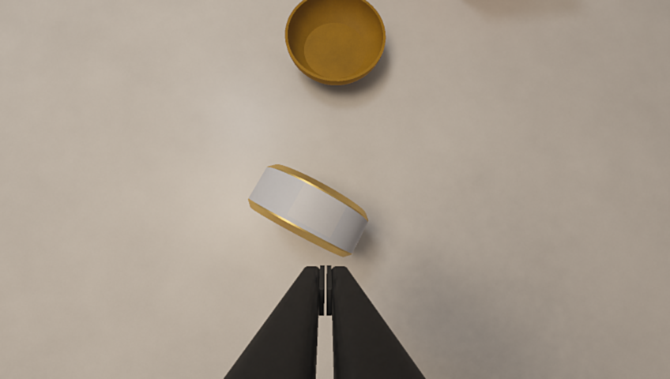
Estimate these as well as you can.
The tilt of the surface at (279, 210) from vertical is 73°.
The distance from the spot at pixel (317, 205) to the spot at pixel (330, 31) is 0.195 m.
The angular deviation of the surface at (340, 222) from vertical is 57°.
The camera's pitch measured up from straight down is 9°.
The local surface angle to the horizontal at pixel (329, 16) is 40°.
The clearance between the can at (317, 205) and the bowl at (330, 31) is 0.089 m.
